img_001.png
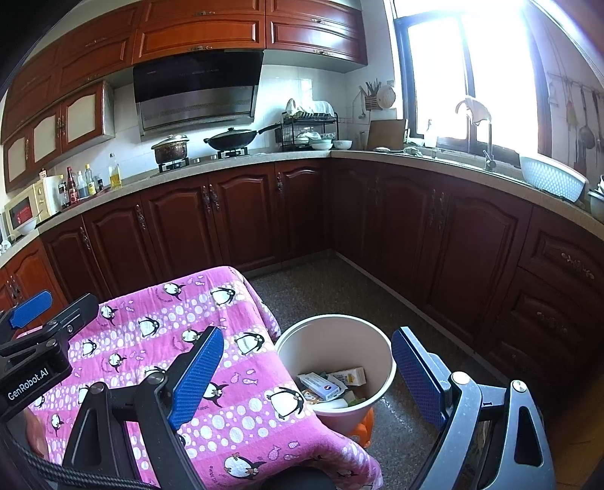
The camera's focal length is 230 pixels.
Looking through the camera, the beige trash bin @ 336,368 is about 0.6 m away.
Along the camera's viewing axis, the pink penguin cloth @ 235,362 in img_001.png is 0.4 m out.
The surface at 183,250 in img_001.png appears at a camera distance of 1.2 m.
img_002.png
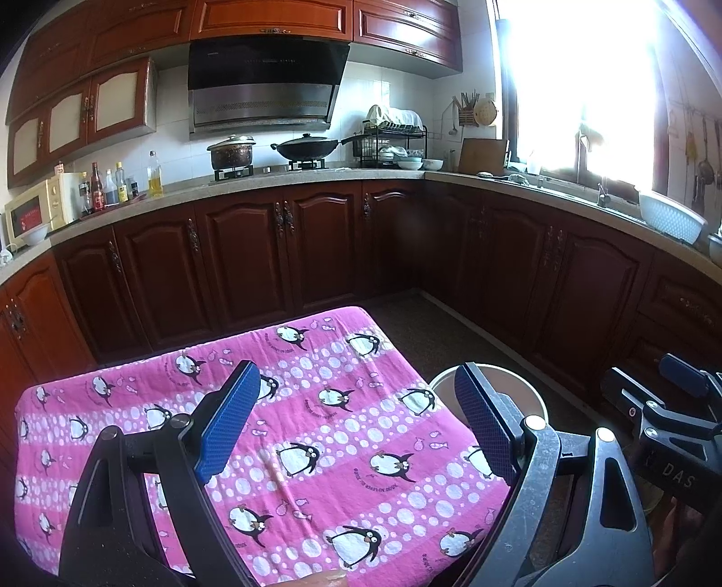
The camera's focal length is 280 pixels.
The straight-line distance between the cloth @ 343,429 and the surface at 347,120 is 1.9 m.
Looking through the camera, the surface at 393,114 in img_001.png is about 1.4 m away.
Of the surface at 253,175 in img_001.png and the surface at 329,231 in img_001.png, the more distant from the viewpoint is the surface at 329,231 in img_001.png.
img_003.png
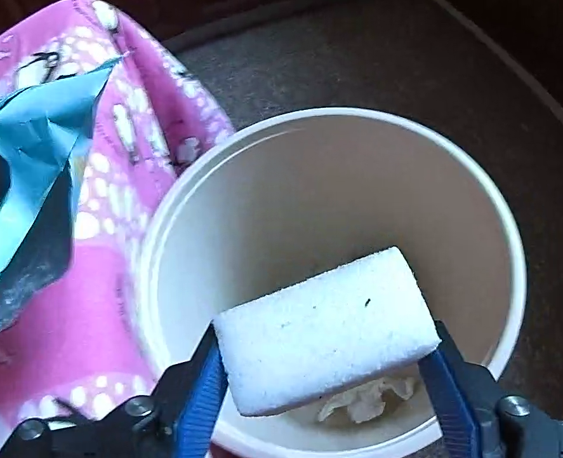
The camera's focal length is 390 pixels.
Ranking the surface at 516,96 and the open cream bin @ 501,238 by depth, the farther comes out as the surface at 516,96.
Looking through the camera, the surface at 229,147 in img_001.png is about 1.3 m away.
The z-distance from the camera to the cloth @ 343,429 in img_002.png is 0.4 m.
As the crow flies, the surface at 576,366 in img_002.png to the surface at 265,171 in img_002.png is 1.7 m.
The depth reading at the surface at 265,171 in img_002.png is 1.2 m.
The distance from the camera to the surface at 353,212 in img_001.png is 1.4 m.
